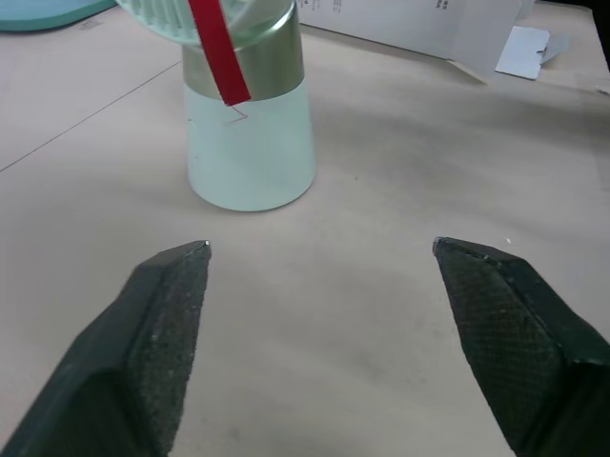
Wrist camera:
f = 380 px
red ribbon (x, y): (216, 52)
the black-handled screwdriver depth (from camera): not in frame
